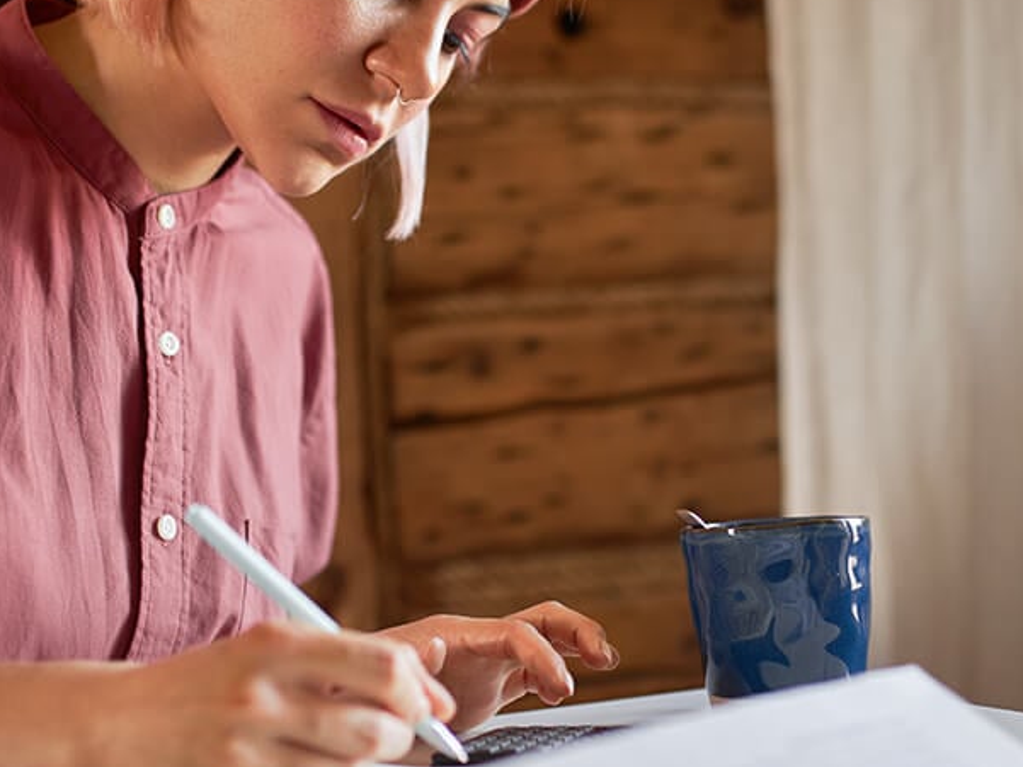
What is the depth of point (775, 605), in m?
1.049
